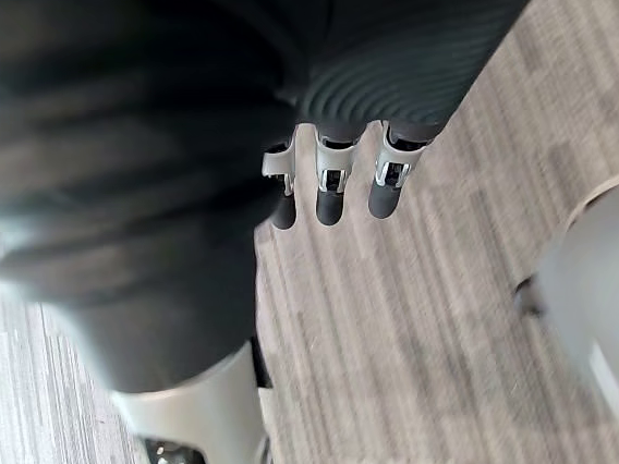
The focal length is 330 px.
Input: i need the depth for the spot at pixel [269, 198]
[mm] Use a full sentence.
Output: Along the camera's viewing axis, the spot at pixel [269, 198] is 71 millimeters out.
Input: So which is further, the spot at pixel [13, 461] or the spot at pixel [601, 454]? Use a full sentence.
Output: In terms of distance to the camera, between the spot at pixel [13, 461] and the spot at pixel [601, 454] the larger belongs to the spot at pixel [13, 461].
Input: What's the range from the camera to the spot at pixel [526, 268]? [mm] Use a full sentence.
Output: In this image, the depth of the spot at pixel [526, 268] is roughly 491 millimeters.
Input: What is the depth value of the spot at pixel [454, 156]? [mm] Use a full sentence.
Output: The spot at pixel [454, 156] appears at a camera distance of 542 millimeters.
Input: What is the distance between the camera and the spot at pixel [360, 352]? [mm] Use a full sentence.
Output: Looking through the camera, the spot at pixel [360, 352] is about 605 millimeters away.
